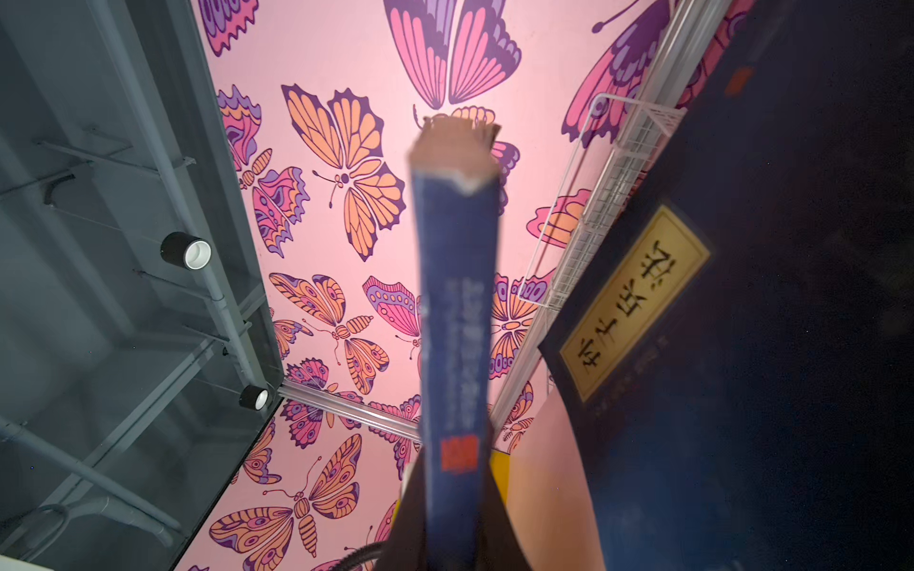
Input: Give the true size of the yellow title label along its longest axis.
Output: 8.6 centimetres.
